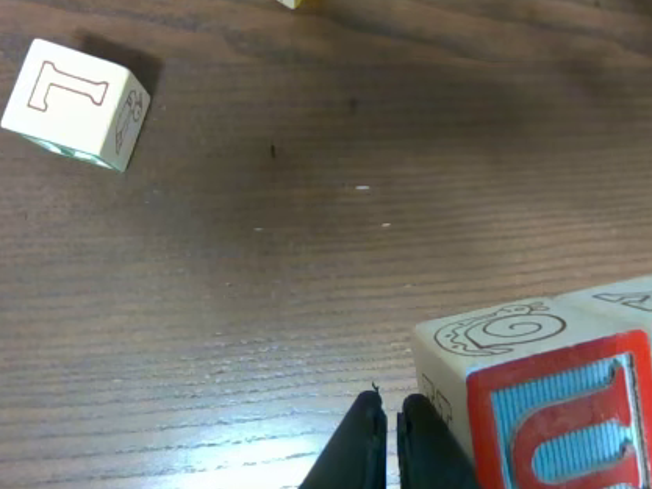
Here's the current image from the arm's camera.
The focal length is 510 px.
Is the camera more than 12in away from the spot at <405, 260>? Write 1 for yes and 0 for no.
0
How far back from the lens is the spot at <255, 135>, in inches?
~8.0in
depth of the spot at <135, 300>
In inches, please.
~7.7in
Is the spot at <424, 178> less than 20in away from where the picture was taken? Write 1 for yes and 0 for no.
1
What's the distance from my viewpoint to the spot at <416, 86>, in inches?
~8.3in
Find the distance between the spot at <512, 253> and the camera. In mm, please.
~210mm
